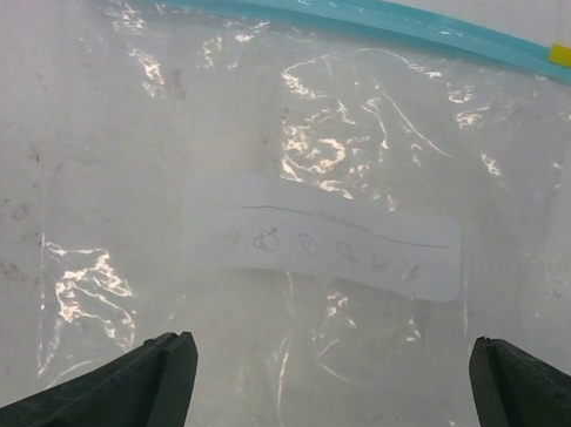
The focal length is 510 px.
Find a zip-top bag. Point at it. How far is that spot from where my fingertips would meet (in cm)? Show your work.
Where the fingertips would meet: at (331, 343), depth ≈ 14.9 cm
Zip-top bag: at (317, 235), depth ≈ 27.3 cm
Forward = object depth − fingertip depth = 27.3 − 14.9 = 12.4 cm
Right of the fingertips ≈ -1.0 cm
Down from the fingertips ≈ -4.3 cm
Distance = √(forward² + right² + down²) = √(12.4² + (-1.0)² + (-4.3)²) = 13.2 cm
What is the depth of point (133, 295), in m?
0.27
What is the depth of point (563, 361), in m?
0.29
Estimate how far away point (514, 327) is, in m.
0.28
